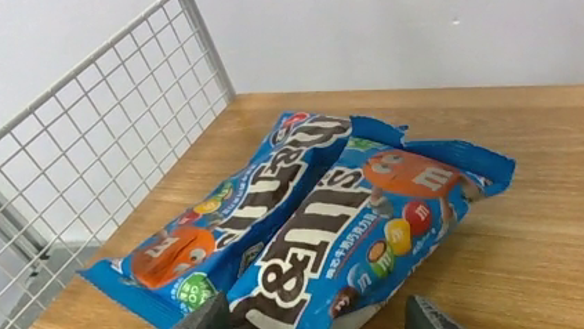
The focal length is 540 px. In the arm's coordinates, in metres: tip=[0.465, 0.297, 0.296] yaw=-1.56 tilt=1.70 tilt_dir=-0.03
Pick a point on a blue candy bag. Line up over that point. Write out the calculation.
Blue candy bag: at (392, 196)
Where the gripper would land: (317, 311)
Offset right in the image: about 0.026 m
Offset up in the image: about 0.031 m
Image right, in the arm's axes = (cos(yaw), sin(yaw)) = (cos(-1.56), sin(-1.56)) = (0.011, -1.000)
Image up, in the arm's axes = (-sin(yaw), cos(yaw)) = (1.000, 0.011)
Move = offset right * image right + offset up * image up = 0.026 * (0.011, -1.000) + 0.031 * (1.000, 0.011) = (0.031, -0.026) m
New position = tip + move = (0.465, 0.297) + (0.031, -0.026) = (0.496, 0.271) m
Length of the move = sqrt(0.031^2 + (-0.026)^2) = 0.040 m
Lined up before the move (within 0.02 m)? 0.040 >= 0.02, so no
